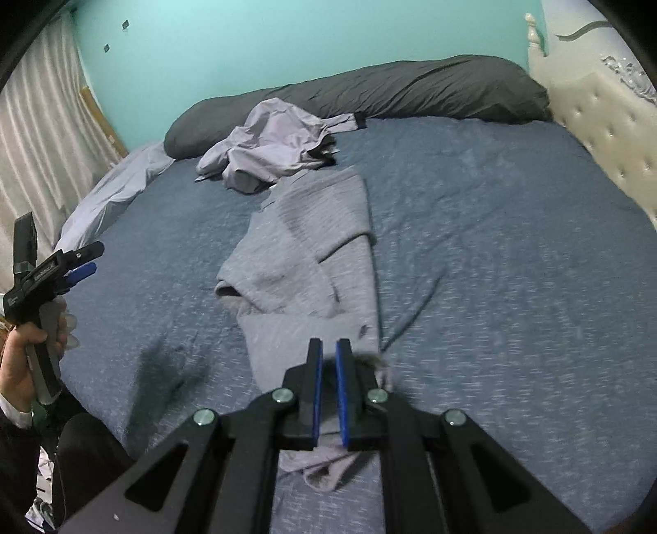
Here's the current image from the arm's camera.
[request] Determine whether the surface at <223, 437> is positioned farther from the camera than the surface at <382, 133>.
(A) Yes
(B) No
[reply] (B)
[request] How much distance separates the camera from the surface at <211, 215>?
(A) 908mm
(B) 600mm
[reply] (B)
[request] Could you tell me how far apart the surface at <382, 133> and the surface at <171, 163> really are?
(A) 354mm
(B) 1131mm
(C) 633mm
(D) 2022mm
[reply] (B)
